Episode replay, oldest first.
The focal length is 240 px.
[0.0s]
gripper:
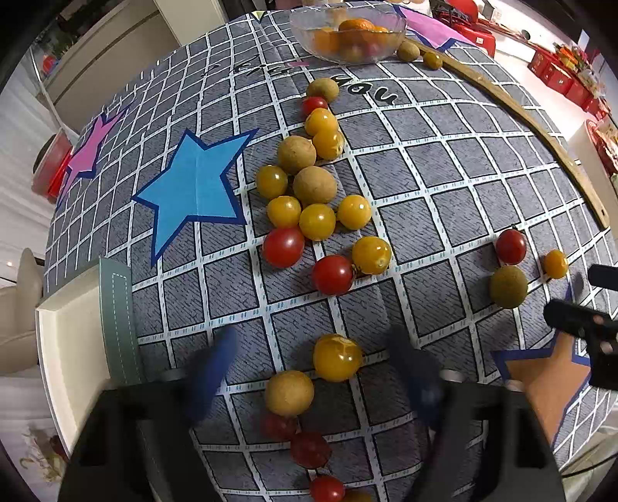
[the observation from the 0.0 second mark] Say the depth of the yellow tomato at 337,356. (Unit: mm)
Its depth is about 108 mm.
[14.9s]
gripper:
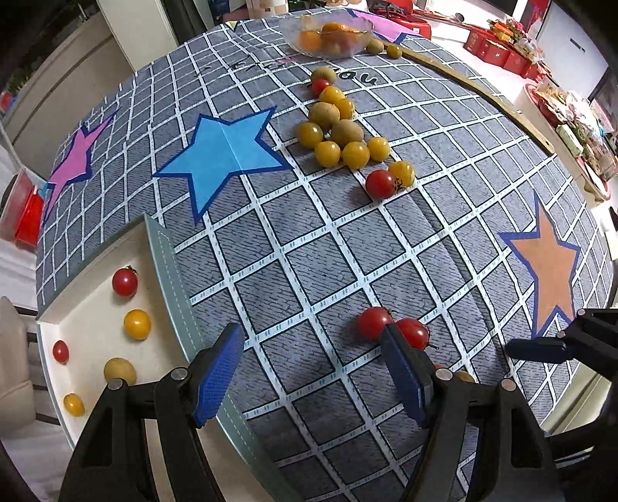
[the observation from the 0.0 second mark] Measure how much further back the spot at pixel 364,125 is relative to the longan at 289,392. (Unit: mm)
Roughly 53 mm.
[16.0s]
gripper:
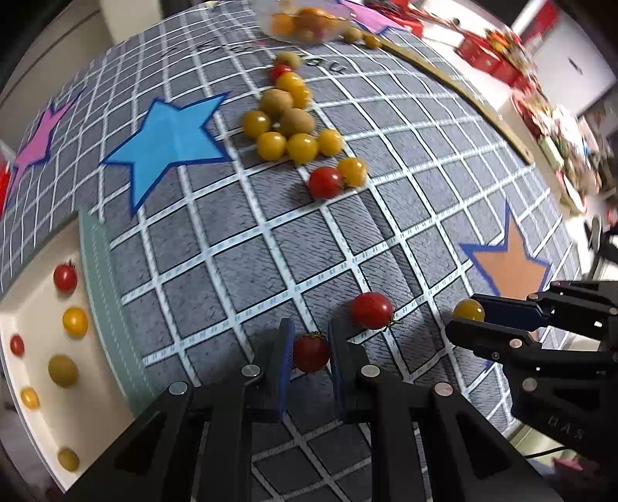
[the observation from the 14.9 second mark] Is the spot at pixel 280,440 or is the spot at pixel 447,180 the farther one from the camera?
It's the spot at pixel 447,180.
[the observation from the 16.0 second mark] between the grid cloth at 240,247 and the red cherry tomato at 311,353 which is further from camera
The grid cloth is the farther one.
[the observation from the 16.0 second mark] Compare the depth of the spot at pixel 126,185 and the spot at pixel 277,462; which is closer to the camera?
I'd say the spot at pixel 277,462.
